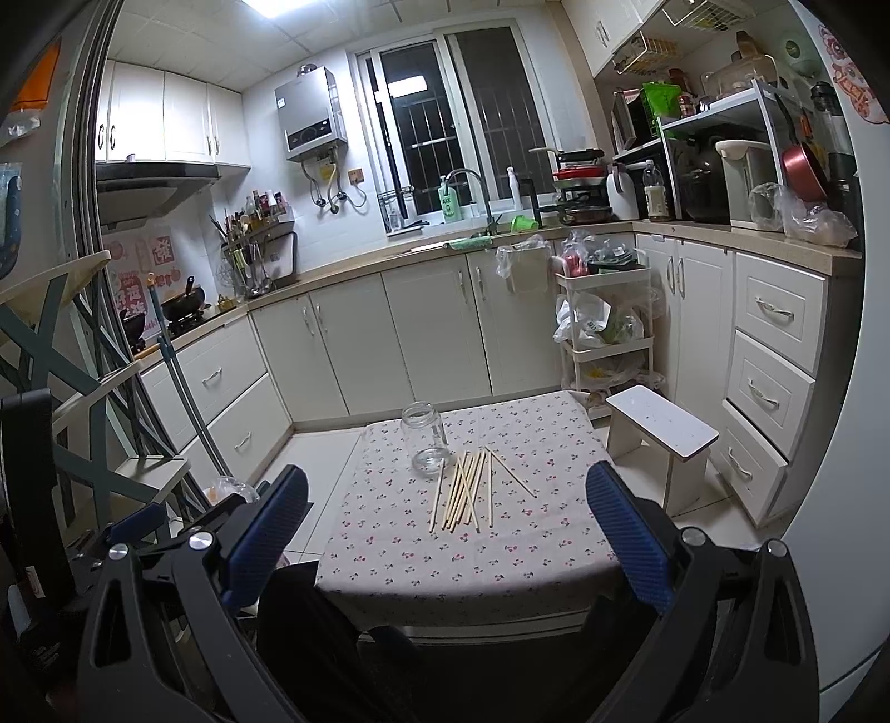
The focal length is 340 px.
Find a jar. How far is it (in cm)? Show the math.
Pixel: (421, 422)
Endpoints: (404, 444), (445, 433)
Size in pixels = sqrt((445 - 404)**2 + (444 - 433)**2) = 42 px
True size ~ 8.3 cm
Distance = focal length * true size / size in pixels = 340 * 8.3 / 42 = 67.2 cm
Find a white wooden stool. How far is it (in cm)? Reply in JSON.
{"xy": [641, 412], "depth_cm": 92.7}
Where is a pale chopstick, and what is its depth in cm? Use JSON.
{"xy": [486, 447], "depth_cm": 70.0}
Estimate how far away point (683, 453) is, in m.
0.717
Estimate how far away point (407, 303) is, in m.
1.474
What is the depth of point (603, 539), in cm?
41.4
